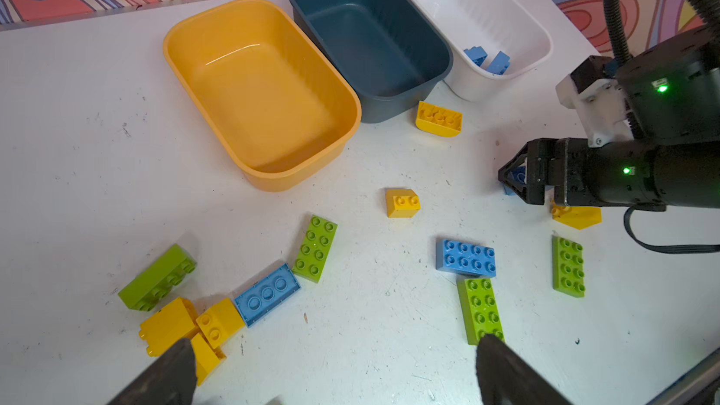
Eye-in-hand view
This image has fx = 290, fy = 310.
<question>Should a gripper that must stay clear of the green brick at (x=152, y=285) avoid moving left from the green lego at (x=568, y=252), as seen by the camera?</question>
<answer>yes</answer>
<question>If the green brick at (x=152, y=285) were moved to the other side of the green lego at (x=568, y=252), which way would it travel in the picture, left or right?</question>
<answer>right</answer>
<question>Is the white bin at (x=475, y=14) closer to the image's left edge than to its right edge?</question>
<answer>no</answer>
